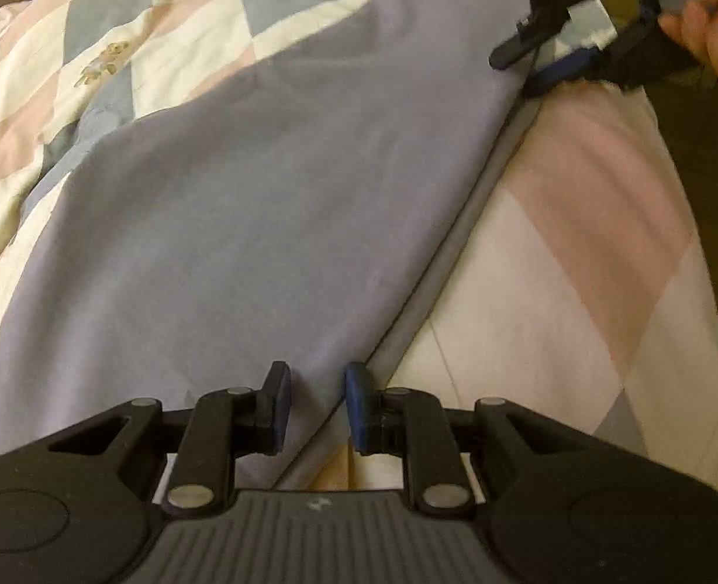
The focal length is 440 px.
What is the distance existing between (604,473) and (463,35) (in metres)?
0.311

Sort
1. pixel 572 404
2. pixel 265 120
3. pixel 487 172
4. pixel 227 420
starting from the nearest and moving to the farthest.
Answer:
pixel 227 420
pixel 572 404
pixel 487 172
pixel 265 120

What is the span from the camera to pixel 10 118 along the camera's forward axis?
0.359 metres

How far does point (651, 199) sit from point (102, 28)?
0.596 meters

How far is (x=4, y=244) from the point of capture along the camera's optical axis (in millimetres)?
270

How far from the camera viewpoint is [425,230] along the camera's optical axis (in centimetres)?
20.3

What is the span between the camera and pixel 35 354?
19.4 cm

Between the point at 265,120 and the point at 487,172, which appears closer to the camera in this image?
the point at 487,172

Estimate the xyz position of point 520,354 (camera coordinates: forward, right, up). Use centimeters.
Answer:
(17.6, 6.9, -2.7)

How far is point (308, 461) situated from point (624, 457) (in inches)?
4.76

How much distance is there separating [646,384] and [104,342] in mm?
260

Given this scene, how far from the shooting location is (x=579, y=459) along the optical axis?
2.71 inches

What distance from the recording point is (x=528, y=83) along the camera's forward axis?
0.248 meters

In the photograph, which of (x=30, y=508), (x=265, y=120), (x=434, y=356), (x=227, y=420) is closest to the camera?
(x=30, y=508)

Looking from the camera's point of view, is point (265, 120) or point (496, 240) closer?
point (496, 240)

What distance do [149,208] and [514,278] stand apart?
0.658ft

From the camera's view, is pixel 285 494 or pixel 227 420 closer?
pixel 285 494

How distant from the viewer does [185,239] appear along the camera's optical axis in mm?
222

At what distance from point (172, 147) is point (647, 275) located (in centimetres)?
27.8

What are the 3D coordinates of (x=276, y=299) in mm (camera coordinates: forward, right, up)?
(204, -39, -4)

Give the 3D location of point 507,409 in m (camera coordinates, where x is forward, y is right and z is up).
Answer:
(0.096, 0.035, -0.028)

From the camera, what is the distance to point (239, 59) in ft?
1.105

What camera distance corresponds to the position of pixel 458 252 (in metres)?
0.204
